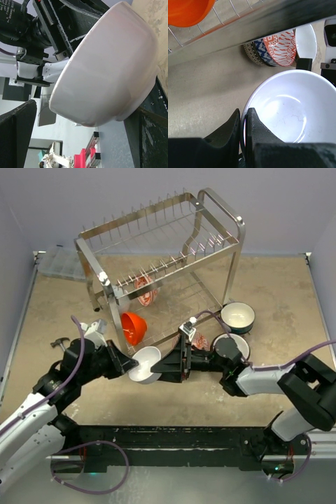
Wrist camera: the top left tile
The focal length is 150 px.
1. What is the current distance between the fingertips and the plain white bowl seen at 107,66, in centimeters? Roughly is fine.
7 centimeters
